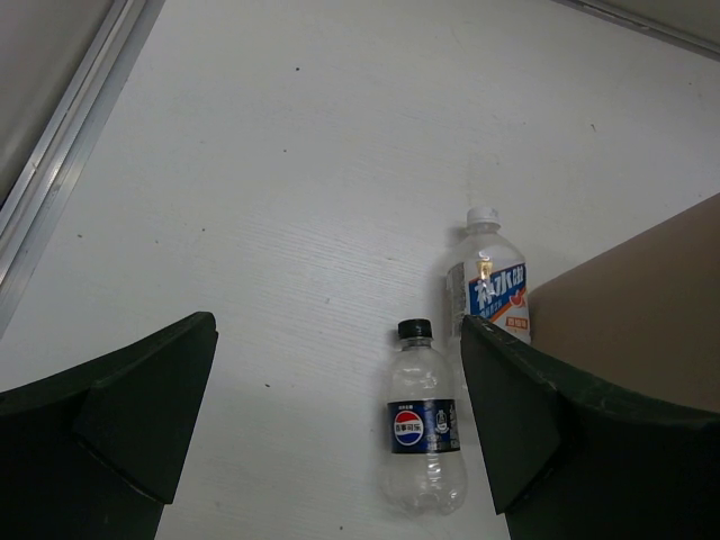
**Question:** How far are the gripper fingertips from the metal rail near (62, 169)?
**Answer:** 40.8 centimeters

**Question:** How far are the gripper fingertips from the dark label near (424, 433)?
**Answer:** 23.5 centimeters

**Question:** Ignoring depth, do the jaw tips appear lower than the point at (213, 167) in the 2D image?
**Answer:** yes

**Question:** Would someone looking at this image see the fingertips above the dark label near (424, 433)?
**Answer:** yes

